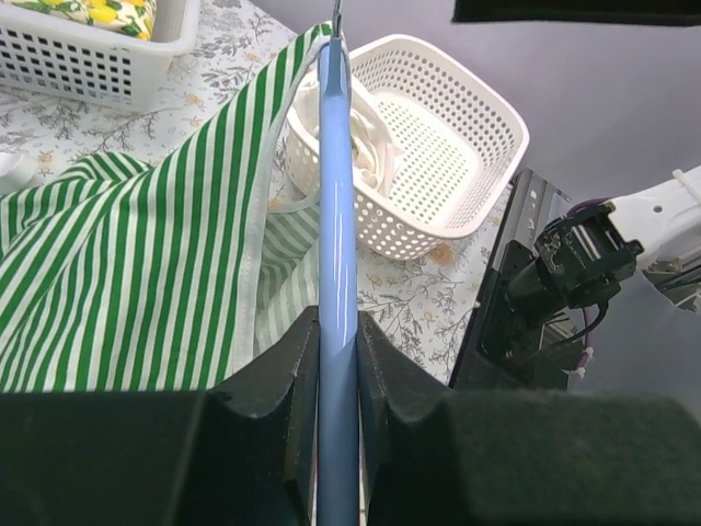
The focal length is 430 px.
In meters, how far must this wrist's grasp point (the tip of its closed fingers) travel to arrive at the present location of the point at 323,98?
0.087

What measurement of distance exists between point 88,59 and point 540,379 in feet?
1.788

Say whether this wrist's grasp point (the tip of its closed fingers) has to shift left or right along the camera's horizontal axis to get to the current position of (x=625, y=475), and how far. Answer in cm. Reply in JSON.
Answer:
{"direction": "right", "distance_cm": 2.1}

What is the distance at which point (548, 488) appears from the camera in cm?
2.9

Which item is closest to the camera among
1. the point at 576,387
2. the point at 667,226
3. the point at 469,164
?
the point at 667,226

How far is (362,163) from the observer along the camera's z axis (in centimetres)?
46.6

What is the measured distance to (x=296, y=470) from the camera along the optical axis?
63mm

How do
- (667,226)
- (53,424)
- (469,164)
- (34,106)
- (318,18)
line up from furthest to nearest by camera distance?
(318,18), (469,164), (34,106), (667,226), (53,424)

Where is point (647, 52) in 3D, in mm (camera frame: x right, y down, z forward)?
(388, -273, 538)

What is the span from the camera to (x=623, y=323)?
1.929 feet

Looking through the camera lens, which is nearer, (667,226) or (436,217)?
(667,226)

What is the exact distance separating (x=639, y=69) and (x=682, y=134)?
0.113m

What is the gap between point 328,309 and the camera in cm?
12.5

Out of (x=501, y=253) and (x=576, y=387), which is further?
(x=501, y=253)

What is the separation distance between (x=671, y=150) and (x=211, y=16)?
67.6 cm

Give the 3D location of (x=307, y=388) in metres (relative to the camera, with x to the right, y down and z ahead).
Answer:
(-0.007, 0.024, 0.086)

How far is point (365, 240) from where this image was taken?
45.7 cm

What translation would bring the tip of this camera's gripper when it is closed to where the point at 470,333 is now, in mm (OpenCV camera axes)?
(142, 55, 319)

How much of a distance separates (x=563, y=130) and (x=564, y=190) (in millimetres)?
105

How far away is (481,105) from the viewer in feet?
2.062

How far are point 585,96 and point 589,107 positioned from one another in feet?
0.059

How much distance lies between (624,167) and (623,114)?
83 mm

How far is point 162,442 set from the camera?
0.031 m

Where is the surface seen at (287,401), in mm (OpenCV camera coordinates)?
(-9, 22, 72)

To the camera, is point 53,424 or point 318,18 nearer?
point 53,424

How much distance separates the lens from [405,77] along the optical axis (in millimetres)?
646

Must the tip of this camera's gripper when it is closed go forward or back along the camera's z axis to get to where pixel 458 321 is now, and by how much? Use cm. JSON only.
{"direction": "forward", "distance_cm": 32.0}
